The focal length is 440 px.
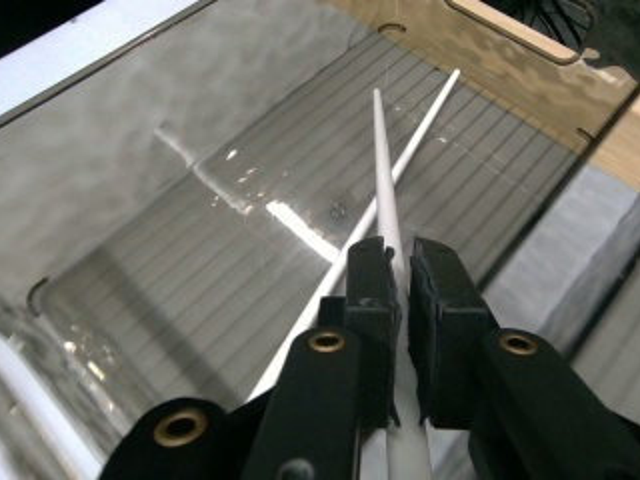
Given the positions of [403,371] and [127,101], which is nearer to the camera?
[403,371]

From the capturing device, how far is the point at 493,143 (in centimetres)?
22.5

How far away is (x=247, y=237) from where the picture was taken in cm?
21.2

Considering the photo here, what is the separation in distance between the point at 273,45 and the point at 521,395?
0.684 ft

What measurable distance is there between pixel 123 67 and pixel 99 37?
147 mm

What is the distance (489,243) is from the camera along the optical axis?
0.656ft

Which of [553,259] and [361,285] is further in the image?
[553,259]

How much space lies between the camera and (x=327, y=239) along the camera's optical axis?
0.21 metres

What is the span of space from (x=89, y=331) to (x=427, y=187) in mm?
170

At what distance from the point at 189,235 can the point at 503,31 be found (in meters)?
0.19

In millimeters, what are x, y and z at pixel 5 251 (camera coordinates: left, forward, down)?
(126, 184, 4)

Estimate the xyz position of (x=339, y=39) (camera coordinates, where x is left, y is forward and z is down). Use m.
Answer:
(-0.012, 0.253, -0.117)

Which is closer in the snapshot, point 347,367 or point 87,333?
point 347,367

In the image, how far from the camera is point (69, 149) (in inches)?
6.96

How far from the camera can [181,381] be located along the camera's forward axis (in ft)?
0.61

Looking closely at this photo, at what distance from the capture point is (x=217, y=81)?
209 mm

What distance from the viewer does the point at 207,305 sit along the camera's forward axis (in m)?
0.20

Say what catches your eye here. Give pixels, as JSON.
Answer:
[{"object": "white chopstick", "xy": [385, 169]}]
